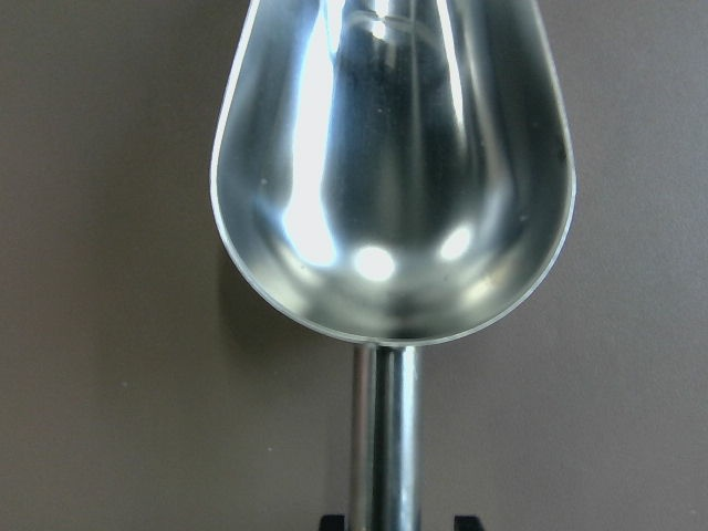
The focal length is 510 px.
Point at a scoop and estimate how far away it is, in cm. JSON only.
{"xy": [394, 170], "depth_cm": 15.3}
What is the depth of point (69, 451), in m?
0.179
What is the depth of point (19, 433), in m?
0.179
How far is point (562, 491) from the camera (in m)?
0.177
